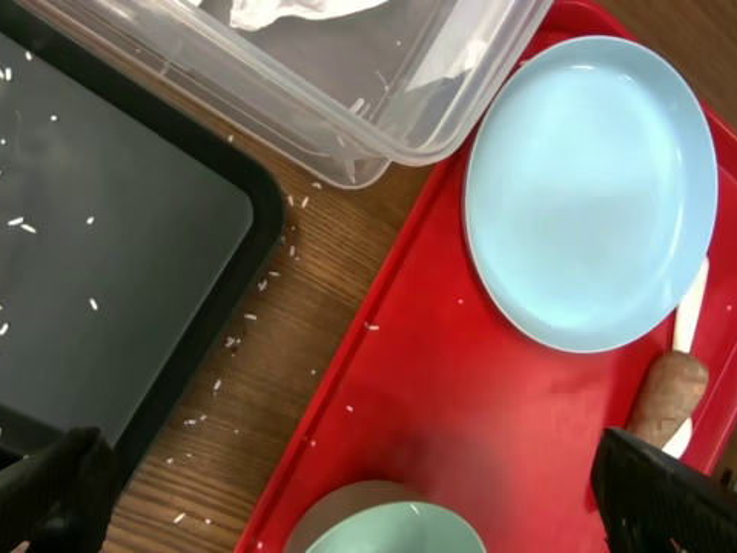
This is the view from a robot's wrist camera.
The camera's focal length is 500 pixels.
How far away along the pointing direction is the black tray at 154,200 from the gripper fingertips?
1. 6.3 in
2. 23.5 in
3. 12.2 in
1
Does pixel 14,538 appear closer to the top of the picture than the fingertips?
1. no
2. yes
1
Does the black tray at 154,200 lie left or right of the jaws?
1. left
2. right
1
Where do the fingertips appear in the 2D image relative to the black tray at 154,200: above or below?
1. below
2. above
1
